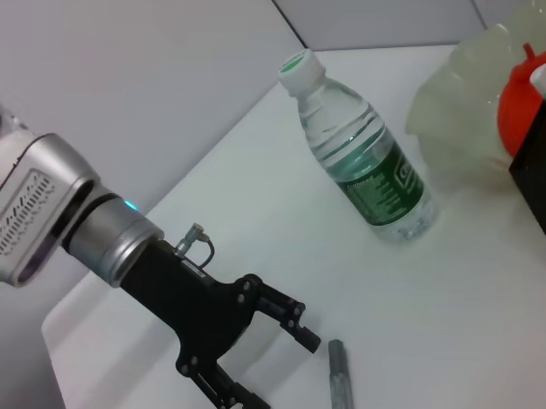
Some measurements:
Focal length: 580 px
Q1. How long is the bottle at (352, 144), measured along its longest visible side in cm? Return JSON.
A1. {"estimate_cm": 17.9}

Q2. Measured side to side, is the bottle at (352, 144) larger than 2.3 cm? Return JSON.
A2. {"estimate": true}

